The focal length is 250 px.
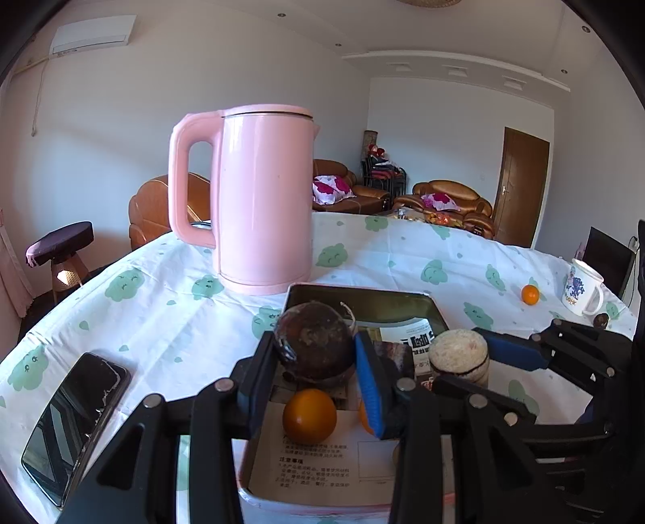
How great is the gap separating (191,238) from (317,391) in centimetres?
23.2

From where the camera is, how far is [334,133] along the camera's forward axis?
137.37 inches

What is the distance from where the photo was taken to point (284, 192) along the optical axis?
0.896 feet

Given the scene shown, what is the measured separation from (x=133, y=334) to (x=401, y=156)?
4725 mm

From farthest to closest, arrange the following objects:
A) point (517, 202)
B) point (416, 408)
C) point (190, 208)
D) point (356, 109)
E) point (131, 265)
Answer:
point (356, 109) → point (517, 202) → point (190, 208) → point (131, 265) → point (416, 408)

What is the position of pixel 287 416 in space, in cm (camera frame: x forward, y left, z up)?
(13.5, 1.8, -8.7)

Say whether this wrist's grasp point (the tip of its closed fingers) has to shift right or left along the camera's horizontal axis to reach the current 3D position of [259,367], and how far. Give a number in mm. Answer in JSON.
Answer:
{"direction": "left", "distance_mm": 21}

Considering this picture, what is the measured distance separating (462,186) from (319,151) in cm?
232.8

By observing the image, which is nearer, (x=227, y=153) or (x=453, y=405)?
(x=453, y=405)

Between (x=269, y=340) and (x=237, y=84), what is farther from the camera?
(x=237, y=84)

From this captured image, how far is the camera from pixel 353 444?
14.0 centimetres

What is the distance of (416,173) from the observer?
390.7 centimetres

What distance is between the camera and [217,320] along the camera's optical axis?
0.821 feet

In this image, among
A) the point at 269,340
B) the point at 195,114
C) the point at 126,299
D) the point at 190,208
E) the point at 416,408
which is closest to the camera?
the point at 416,408

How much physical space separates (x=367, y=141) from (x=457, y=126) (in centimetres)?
175.4

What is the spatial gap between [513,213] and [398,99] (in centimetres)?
291.5

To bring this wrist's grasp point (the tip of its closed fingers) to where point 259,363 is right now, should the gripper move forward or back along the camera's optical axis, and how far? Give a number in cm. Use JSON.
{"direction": "back", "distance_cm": 4.1}

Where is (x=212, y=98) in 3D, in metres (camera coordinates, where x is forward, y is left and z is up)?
(1.859, 1.046, 1.791)

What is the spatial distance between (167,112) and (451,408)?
2575mm

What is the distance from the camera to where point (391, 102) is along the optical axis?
3648 mm

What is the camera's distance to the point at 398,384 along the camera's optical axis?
7.7 cm

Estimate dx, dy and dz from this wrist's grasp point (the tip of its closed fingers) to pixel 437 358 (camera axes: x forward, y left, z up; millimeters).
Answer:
(-12, -68, -11)

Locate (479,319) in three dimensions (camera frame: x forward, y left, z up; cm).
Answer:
(27.8, -22.2, -5.9)

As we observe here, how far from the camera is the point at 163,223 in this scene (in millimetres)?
1228

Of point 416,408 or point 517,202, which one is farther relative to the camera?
point 517,202

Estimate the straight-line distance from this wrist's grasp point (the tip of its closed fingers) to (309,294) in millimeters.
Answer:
122

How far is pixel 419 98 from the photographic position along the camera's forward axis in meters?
3.312
